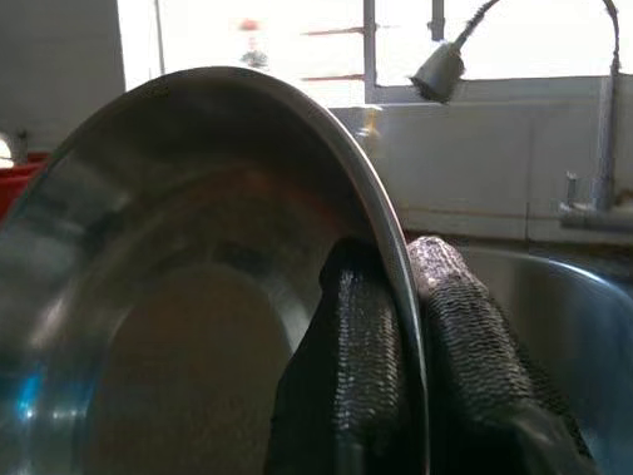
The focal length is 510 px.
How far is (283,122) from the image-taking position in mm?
119

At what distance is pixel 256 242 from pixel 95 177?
5.7 cm

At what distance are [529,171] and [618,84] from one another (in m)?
0.176

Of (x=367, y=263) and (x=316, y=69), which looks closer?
(x=367, y=263)

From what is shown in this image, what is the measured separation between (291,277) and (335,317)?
0.077 metres

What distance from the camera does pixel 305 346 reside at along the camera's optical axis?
0.219ft

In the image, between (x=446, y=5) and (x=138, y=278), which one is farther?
(x=446, y=5)

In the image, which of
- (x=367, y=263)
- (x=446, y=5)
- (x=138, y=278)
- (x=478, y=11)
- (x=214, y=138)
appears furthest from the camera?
(x=446, y=5)

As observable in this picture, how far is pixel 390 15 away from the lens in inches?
31.14

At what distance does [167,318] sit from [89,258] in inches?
1.45

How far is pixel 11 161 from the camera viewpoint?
871 millimetres

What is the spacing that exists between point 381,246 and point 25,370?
152 millimetres

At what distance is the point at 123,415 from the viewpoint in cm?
16.7

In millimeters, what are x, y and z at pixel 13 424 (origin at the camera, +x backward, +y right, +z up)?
(-173, -97, -60)

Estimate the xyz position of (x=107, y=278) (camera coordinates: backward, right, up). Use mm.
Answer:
(-182, -72, -14)

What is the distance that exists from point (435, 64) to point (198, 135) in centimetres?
38.0

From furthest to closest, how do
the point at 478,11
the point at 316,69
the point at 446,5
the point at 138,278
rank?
the point at 316,69 > the point at 446,5 > the point at 478,11 > the point at 138,278

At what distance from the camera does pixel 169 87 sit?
0.133m

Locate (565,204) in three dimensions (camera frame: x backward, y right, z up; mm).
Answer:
(-565, 286, 37)

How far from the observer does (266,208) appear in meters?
0.153

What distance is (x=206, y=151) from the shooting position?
15.6cm

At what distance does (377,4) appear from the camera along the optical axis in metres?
0.795
